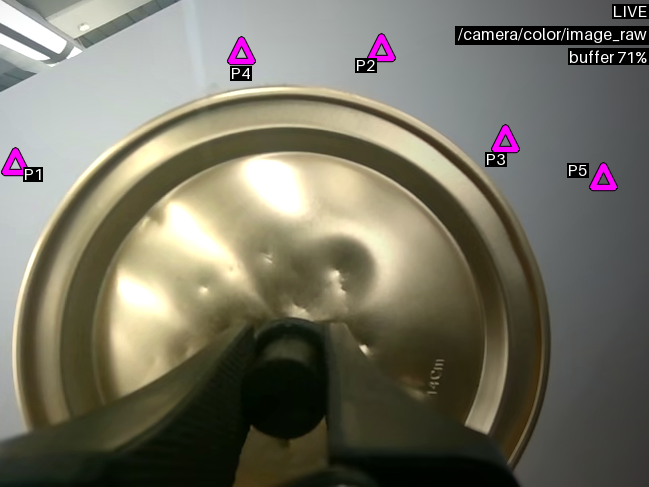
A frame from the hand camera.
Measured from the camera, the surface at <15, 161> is 37.1cm away.
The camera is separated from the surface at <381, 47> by 36.7cm.
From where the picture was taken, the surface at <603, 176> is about 38.8cm away.
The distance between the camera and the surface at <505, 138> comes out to 37.5cm.
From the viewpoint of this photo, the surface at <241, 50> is 36.8cm away.
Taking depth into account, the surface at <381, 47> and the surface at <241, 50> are 13.1cm apart.
